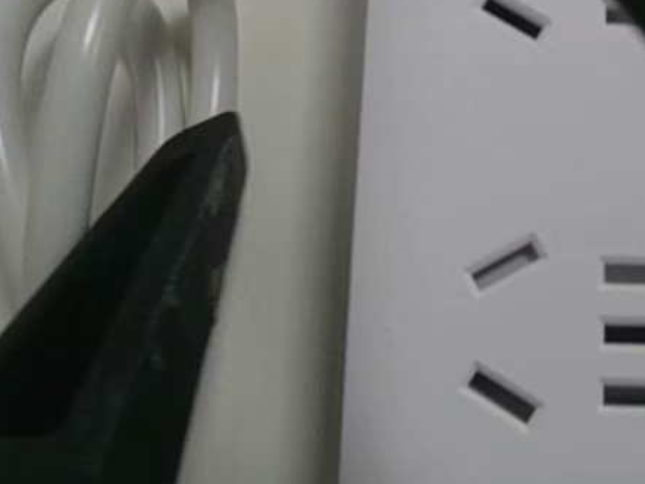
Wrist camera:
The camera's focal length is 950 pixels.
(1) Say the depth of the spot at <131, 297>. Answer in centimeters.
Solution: Approx. 9.6 cm
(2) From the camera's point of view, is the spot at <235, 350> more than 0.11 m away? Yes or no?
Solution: Yes
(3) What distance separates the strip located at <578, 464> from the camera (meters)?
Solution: Approx. 0.099 m
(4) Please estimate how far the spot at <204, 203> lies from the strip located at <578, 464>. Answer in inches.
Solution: Approx. 2.0 in
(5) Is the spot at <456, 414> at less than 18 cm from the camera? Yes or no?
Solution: Yes
